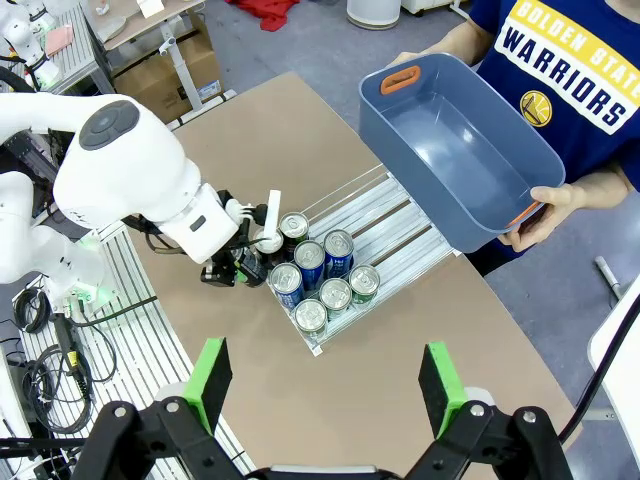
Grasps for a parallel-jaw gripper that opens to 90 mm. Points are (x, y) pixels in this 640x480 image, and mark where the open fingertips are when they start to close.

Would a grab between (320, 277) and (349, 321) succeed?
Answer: Yes

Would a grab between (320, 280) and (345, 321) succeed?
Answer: Yes

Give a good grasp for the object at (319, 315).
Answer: [[319, 280], [352, 318]]

